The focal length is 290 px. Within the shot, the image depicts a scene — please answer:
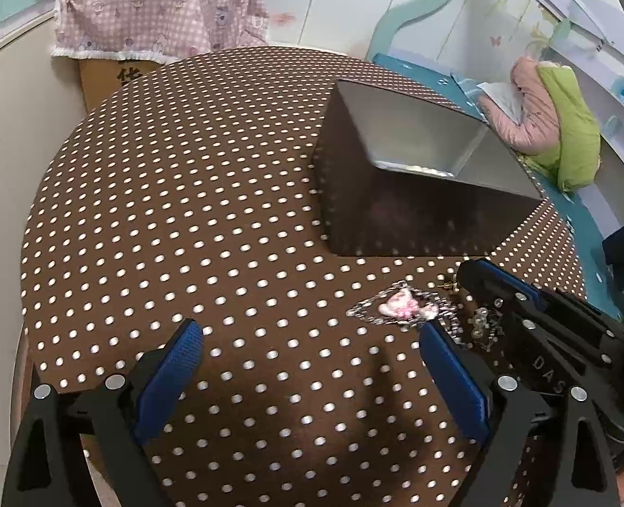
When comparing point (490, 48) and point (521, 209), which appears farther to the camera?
point (490, 48)

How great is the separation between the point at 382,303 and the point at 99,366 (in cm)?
15.4

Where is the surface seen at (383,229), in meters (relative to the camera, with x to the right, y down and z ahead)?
(0.039, -0.013, 0.153)

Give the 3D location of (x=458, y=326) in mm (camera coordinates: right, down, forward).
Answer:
(91, 46, 161)

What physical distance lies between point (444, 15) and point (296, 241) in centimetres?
172.6

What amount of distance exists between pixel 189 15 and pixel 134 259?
2.589 ft

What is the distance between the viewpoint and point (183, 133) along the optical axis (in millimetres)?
204

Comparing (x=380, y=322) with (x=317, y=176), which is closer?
(x=380, y=322)

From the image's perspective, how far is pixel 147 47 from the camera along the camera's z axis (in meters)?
0.61

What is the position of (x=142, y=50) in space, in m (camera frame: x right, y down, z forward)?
(-0.523, -0.617, 0.614)

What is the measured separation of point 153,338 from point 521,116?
1.53m

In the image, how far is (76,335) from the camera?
0.11 meters

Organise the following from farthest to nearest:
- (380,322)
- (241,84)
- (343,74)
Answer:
(343,74)
(241,84)
(380,322)

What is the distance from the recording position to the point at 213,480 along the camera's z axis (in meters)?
0.09

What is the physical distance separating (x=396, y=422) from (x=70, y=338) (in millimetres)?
171

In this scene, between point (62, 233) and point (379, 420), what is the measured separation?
211 millimetres

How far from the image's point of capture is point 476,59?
4.141 ft

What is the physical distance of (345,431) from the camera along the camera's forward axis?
0.12 m

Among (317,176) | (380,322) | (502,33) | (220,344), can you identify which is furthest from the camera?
(502,33)

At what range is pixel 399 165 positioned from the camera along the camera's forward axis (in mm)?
232

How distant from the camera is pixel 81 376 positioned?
3.84 inches

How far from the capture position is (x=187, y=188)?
0.571 ft

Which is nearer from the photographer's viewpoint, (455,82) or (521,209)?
(521,209)
